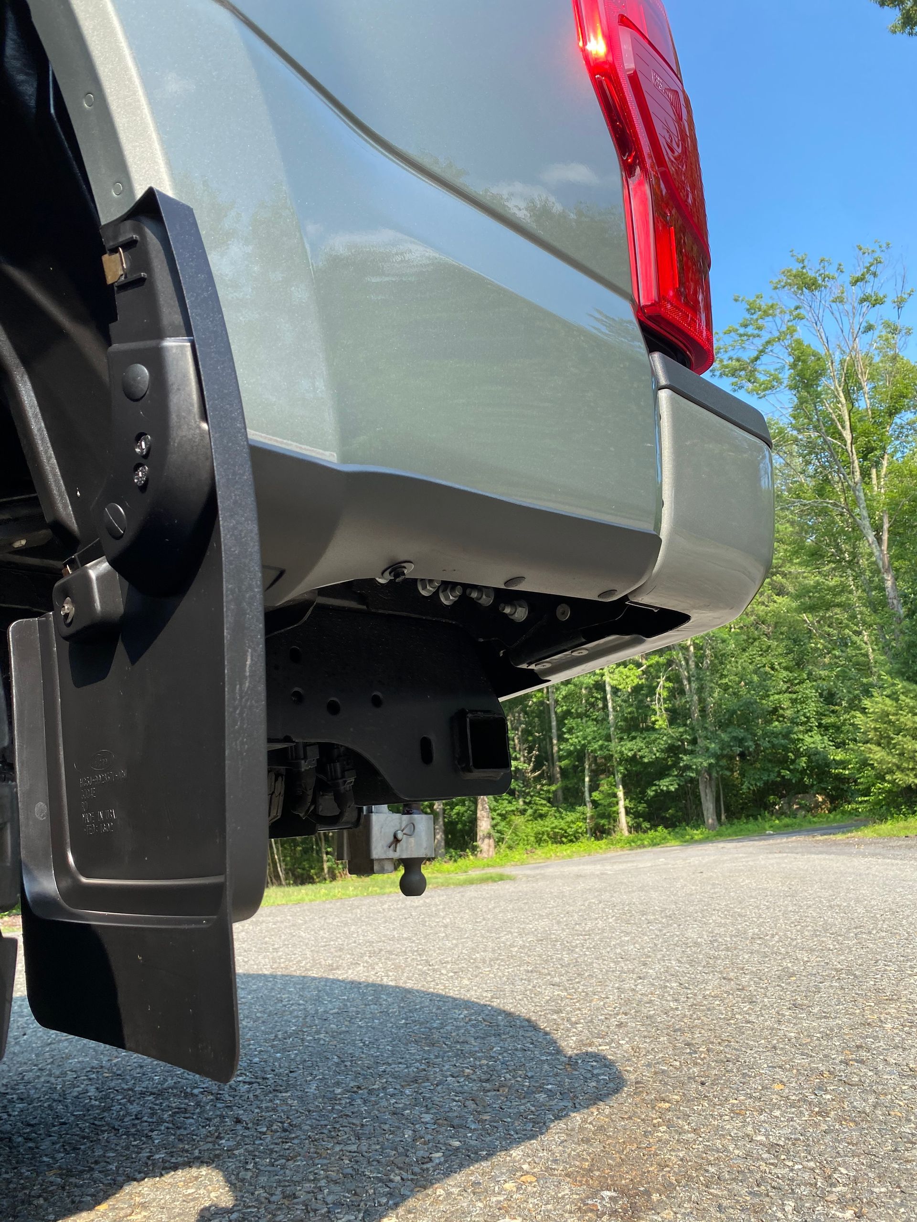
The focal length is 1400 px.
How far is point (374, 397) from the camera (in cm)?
101.4
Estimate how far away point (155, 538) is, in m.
0.912
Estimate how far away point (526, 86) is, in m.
1.176
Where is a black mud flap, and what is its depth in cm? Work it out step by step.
Pixel: (151, 692)
Edges: (132, 1046), (175, 203)
Apparent size = √((175 − 132)² + (1046 − 203)²) = 844 px
Actual size ≈ 56.0 cm
Distance = focal length × actual size / apparent size = 1400 × 56.0 / 844 = 92.9 cm
